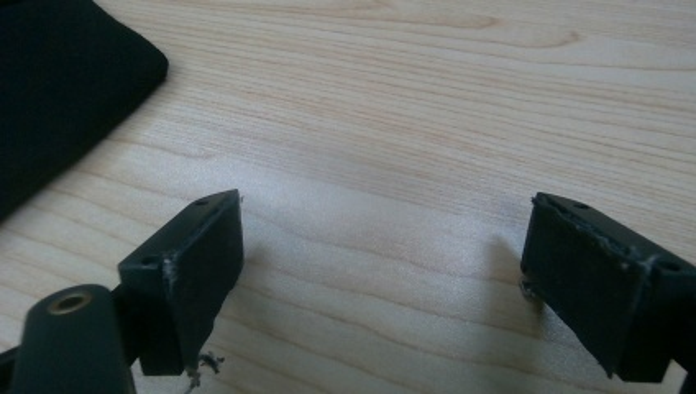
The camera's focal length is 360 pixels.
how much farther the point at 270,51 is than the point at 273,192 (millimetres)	31
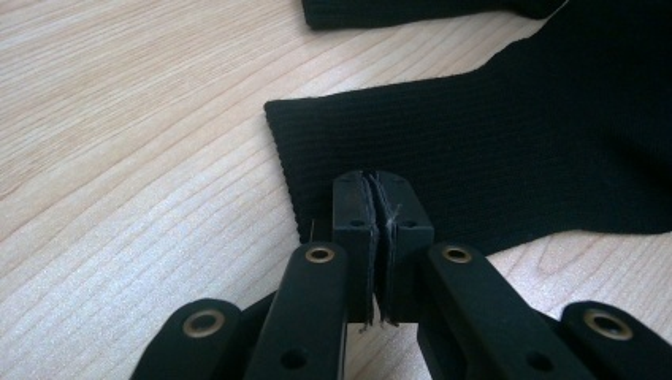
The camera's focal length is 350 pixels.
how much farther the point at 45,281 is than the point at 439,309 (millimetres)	39
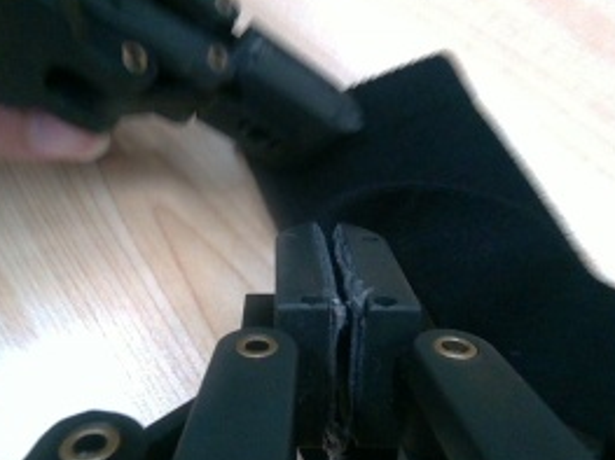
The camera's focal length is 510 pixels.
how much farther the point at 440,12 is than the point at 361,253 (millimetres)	96
